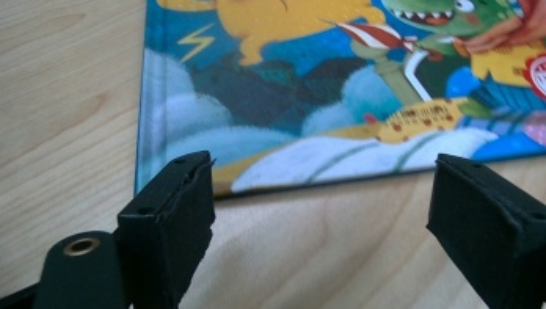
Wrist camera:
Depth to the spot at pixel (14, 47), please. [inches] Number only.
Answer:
6.6
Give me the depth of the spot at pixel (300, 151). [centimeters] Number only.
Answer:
13.3
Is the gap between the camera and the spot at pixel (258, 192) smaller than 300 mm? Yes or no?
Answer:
Yes
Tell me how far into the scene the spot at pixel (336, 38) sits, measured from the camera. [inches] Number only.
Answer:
6.5
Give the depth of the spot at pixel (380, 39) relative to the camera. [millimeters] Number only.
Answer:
165
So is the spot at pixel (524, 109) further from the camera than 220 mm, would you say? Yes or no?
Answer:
No
